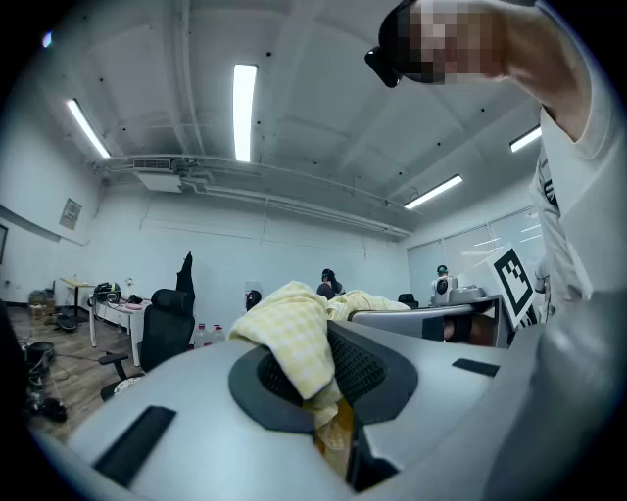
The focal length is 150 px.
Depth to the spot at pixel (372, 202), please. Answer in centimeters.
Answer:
It's about 321.6 cm away.
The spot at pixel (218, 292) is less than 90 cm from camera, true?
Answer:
Nope.
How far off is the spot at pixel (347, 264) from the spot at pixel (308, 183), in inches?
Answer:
My estimate is 74.4 in.
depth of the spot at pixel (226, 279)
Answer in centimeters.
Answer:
228.8 cm or so.
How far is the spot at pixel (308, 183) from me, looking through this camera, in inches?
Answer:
Roughly 107.4 in from the viewpoint.
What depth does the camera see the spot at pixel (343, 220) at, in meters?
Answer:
Close to 3.007 m.
